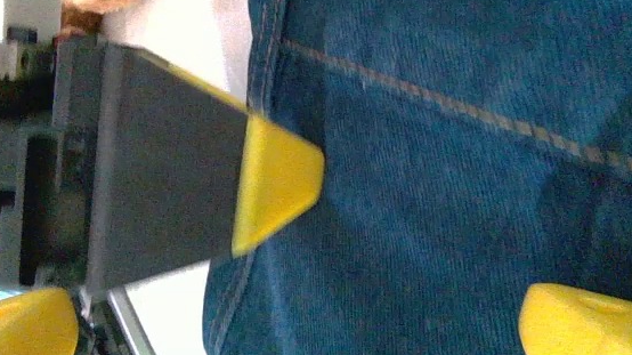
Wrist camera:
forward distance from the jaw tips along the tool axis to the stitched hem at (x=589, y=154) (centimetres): 1
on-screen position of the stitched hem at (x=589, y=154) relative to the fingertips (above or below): above
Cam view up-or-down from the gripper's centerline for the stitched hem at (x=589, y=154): up
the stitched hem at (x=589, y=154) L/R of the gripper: right
